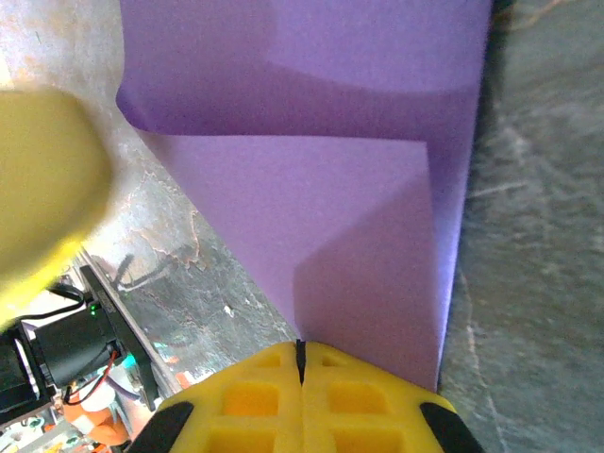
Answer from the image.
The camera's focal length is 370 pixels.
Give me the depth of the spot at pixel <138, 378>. Its depth is about 32.9 centimetres.
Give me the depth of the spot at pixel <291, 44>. Its depth is about 6.5 centimetres.
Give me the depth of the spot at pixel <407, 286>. Its depth is about 6.1 centimetres.
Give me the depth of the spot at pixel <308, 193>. Its depth is about 7.2 centimetres.
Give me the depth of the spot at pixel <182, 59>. Its depth is about 9.6 centimetres.
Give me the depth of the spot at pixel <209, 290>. Its depth is about 13.8 centimetres.
